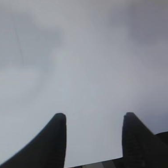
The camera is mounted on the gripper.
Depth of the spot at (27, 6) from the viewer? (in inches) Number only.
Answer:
9.8
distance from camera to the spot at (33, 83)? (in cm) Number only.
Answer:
26.5
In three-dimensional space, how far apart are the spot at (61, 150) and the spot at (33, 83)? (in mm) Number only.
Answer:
169
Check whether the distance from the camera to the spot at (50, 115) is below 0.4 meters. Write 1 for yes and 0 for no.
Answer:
1
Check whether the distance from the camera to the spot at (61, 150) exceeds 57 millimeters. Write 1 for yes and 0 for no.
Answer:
1
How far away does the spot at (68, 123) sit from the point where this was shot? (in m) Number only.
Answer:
0.279
